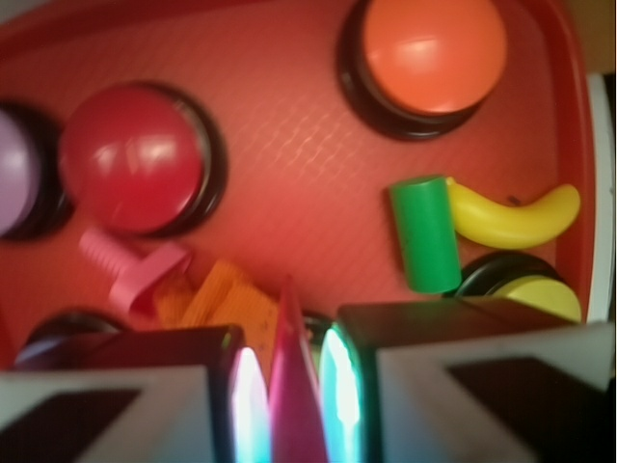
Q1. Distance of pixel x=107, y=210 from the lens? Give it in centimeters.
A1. About 15.1cm from the camera.

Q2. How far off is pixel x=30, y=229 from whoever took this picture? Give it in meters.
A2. I'd say 0.168m.

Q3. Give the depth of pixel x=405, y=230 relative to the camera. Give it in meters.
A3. Pixel x=405, y=230 sits about 0.170m away.

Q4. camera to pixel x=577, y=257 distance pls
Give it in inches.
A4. About 7.3in from the camera.

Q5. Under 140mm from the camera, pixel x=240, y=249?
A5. No

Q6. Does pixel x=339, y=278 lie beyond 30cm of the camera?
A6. No

